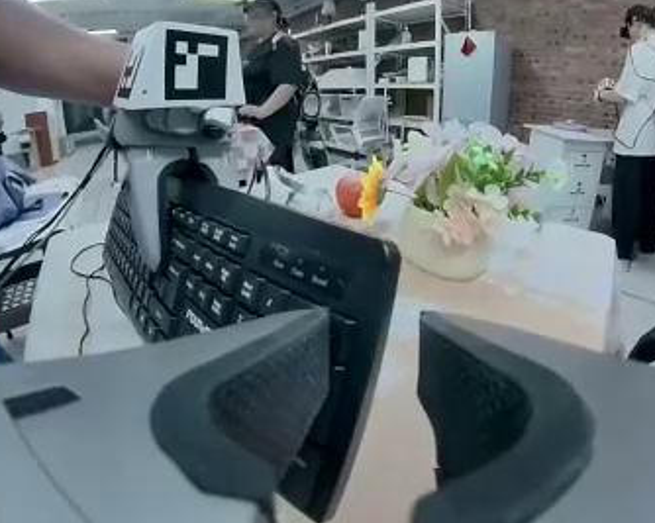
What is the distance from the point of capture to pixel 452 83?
7.585ft

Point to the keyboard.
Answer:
(236, 267)

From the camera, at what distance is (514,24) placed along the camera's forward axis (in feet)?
6.44

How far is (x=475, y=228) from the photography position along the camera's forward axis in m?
0.30

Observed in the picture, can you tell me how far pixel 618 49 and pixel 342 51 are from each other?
3568 mm

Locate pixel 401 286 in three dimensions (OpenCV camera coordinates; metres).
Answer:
(0.086, 0.032, 0.354)

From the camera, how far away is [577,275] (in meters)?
0.32

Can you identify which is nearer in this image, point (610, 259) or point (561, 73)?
point (610, 259)

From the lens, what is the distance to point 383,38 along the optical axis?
3.22 m

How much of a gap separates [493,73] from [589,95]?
1.02 m

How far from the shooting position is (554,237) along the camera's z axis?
397 millimetres

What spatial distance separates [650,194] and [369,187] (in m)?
2.11

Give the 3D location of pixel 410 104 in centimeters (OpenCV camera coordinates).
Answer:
(104.0, -196.2, 328.6)

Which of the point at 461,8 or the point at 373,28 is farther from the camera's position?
the point at 373,28

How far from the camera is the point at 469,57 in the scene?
204.6 centimetres

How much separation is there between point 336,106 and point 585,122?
3.12 meters

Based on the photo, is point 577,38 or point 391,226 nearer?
point 391,226

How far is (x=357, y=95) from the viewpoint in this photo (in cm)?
337.8
